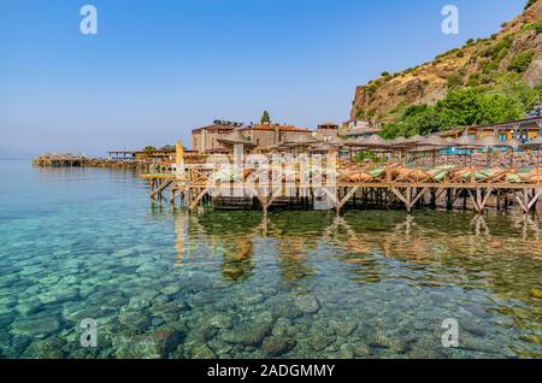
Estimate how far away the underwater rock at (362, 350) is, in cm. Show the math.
Endpoints: (354, 351), (370, 351)
Real span ≈ 32.1 cm
Apparent span = 370 - 354 = 16 px
Focal length ≈ 350 px
Depth = focal length × real span / apparent span = 350 × 32.1 / 16 = 702.2 cm
